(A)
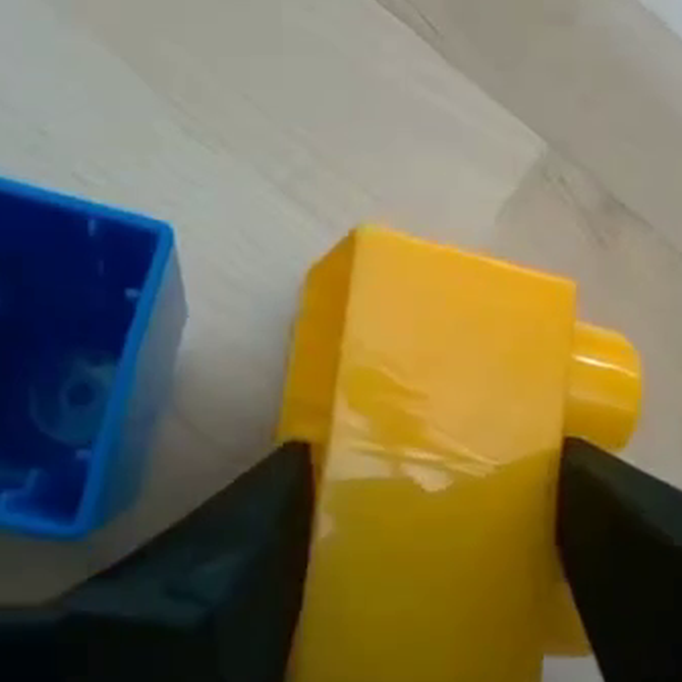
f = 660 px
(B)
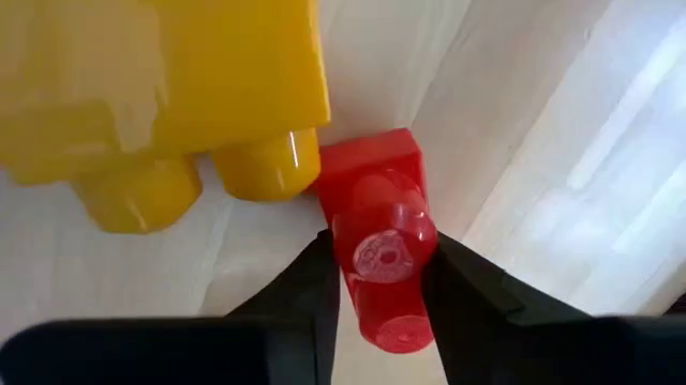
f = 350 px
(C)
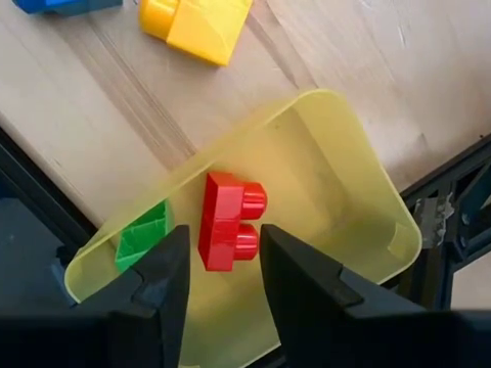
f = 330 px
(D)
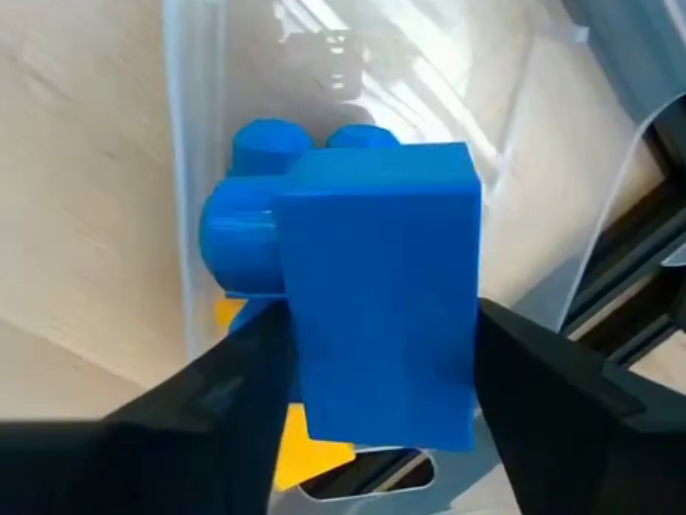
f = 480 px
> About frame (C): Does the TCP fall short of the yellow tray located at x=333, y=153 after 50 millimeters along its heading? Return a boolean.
true
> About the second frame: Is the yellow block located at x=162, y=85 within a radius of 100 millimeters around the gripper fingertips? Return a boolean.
true
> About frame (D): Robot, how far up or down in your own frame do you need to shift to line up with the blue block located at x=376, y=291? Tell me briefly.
16 millimeters up relative to the gripper axis.
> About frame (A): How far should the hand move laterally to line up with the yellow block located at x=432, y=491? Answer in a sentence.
That's 3 millimeters left.
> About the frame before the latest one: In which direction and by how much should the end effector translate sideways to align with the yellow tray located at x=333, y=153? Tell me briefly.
Roughly 83 millimeters right.
